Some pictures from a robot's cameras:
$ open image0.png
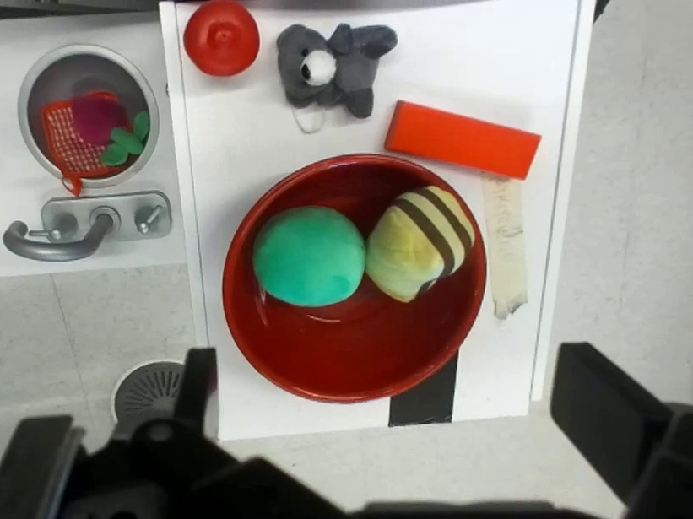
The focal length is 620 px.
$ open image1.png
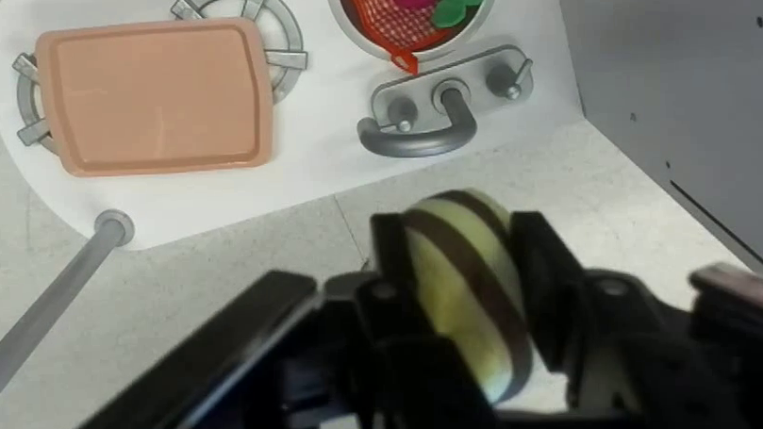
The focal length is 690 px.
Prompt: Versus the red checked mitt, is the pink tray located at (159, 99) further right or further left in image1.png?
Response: left

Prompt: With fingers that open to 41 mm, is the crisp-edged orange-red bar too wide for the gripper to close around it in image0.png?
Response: no

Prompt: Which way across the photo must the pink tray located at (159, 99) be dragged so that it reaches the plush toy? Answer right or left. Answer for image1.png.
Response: right

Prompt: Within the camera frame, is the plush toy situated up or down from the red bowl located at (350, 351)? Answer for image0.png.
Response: up

